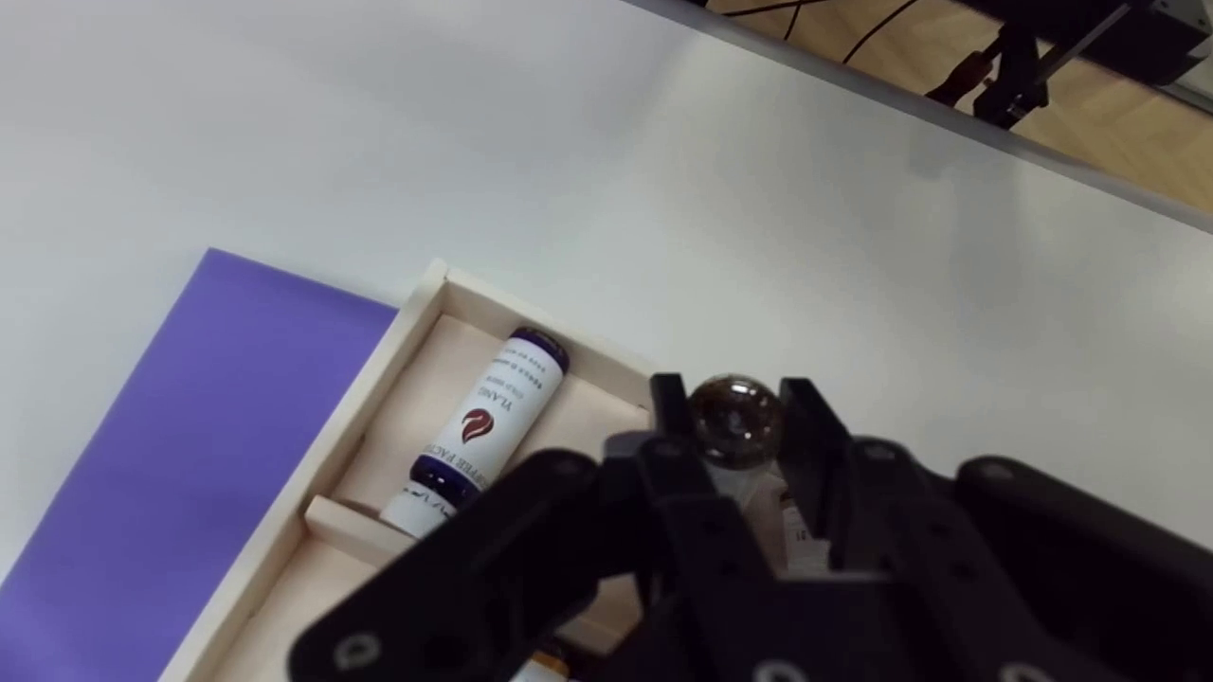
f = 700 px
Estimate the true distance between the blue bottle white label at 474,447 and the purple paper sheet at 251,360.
approx. 8.3 centimeters

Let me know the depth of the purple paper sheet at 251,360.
approx. 23.2 centimeters

